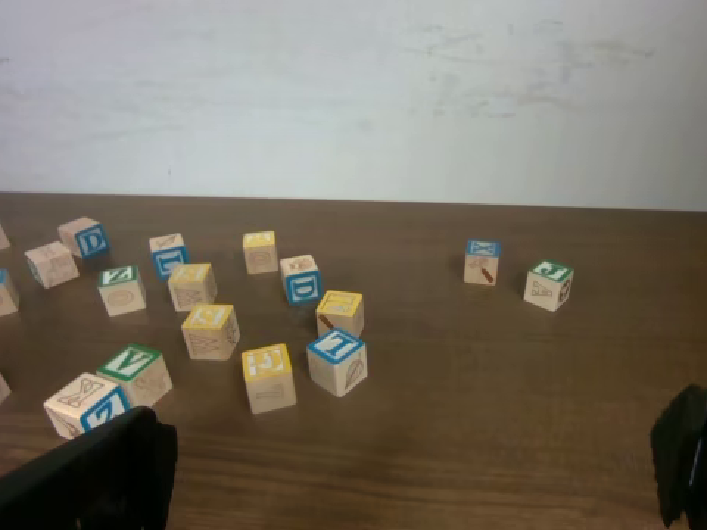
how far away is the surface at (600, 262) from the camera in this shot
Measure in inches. 19.0
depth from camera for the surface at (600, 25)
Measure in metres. 0.501
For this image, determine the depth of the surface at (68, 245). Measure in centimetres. 53.1
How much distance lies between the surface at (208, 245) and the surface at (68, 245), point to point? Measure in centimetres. 14.1
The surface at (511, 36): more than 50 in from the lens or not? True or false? False
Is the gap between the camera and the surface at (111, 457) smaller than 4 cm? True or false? False
